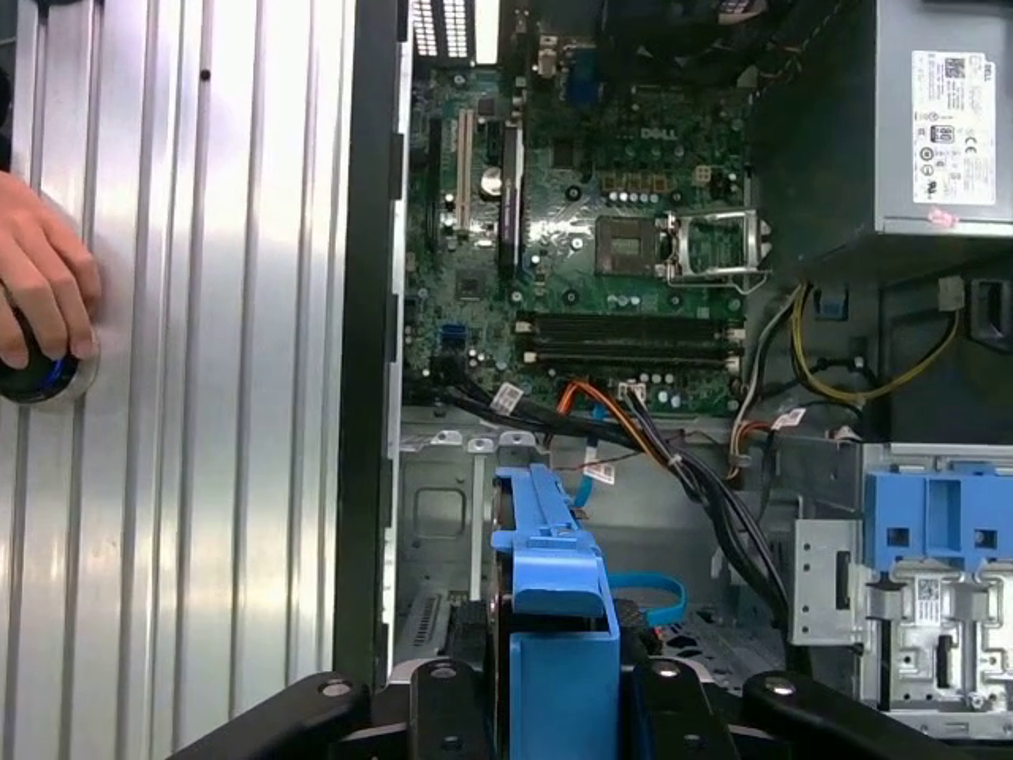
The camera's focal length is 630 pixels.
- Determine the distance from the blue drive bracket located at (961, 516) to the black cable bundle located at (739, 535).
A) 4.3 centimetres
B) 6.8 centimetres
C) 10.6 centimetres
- C) 10.6 centimetres
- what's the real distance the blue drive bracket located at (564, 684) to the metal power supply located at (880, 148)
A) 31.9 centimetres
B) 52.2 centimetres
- A) 31.9 centimetres
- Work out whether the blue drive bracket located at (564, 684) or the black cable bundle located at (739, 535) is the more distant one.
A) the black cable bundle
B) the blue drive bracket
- A) the black cable bundle
